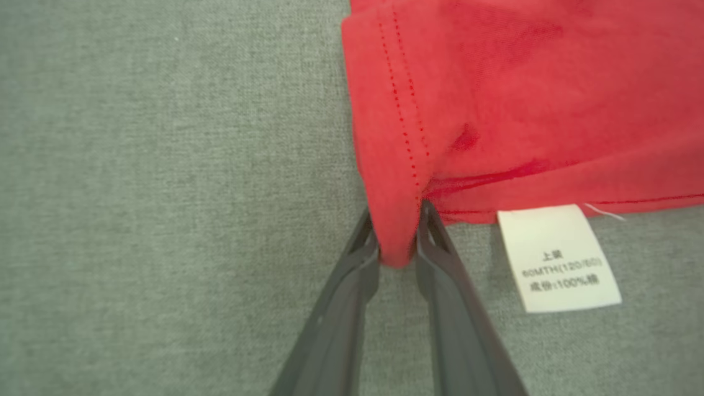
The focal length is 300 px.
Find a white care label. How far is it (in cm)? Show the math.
Position in the image: (560, 257)
Edges: (543, 208), (574, 309)
Span in the image = sqrt((574 - 543)^2 + (309 - 208)^2) = 106 px
Real span: about 3.1 cm
Distance = focal length * real span / span in the image = 300 * 3.1 / 106 = 8.8 cm
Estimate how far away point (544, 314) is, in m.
0.10
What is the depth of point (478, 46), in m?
0.10
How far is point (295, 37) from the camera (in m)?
0.10
